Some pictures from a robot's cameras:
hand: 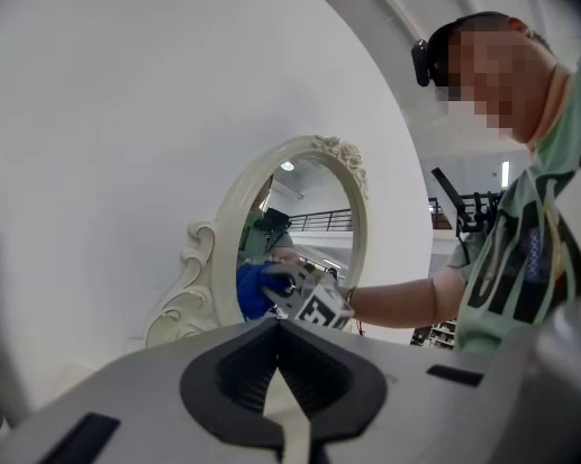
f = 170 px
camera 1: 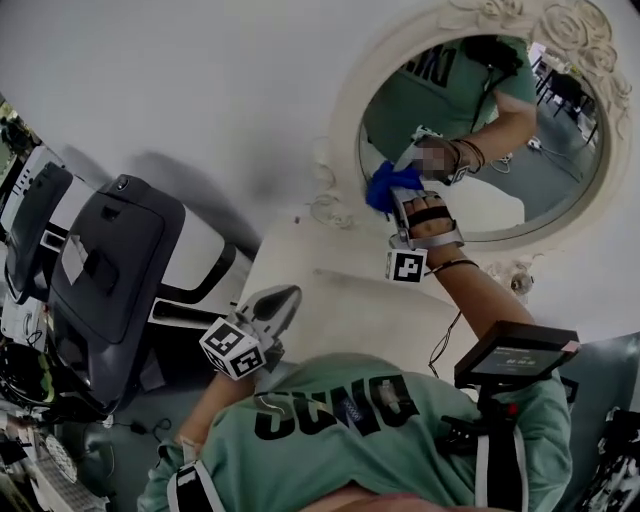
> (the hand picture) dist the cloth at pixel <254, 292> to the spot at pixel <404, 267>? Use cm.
94.1 centimetres
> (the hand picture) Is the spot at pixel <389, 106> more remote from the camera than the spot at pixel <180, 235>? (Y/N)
Y
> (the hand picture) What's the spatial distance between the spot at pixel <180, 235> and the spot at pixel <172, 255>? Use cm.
4.2 centimetres
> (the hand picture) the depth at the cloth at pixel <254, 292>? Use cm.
36.3 centimetres
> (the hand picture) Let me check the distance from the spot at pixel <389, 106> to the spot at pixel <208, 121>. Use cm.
129.5 centimetres
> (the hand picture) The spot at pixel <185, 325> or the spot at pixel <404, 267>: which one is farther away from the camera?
the spot at pixel <404, 267>
